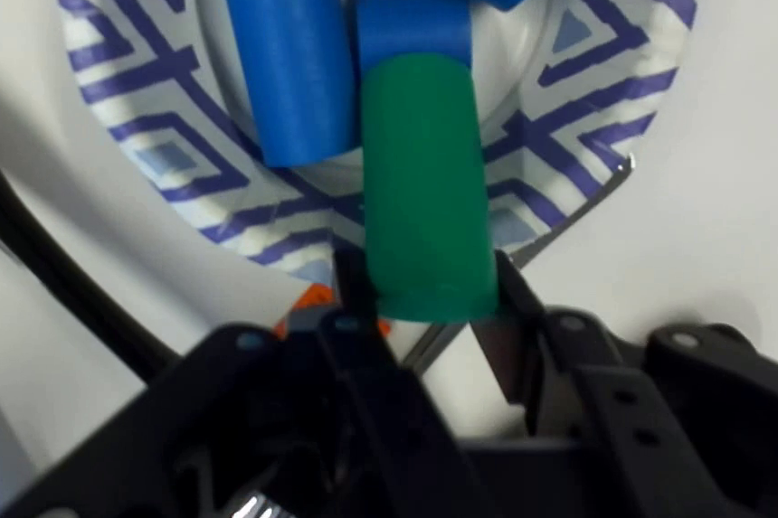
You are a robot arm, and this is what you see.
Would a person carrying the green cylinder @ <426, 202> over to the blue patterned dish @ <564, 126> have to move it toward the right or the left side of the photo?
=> Right.
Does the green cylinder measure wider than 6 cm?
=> No.
